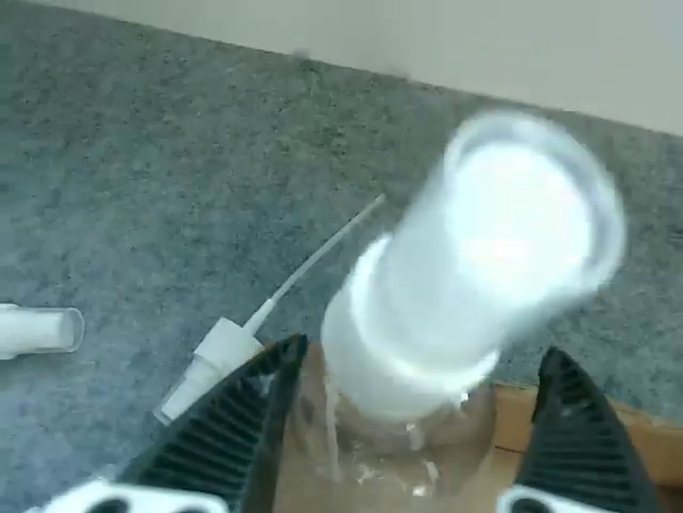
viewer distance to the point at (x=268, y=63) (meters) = 0.305
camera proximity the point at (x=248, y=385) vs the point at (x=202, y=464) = point at (x=202, y=464)
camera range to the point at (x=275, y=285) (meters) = 0.212
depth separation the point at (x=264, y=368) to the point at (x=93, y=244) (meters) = 0.124
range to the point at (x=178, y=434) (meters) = 0.082
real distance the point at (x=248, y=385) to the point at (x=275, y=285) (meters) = 0.114
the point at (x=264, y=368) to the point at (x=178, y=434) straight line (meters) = 0.026
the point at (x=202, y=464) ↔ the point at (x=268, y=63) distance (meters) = 0.276
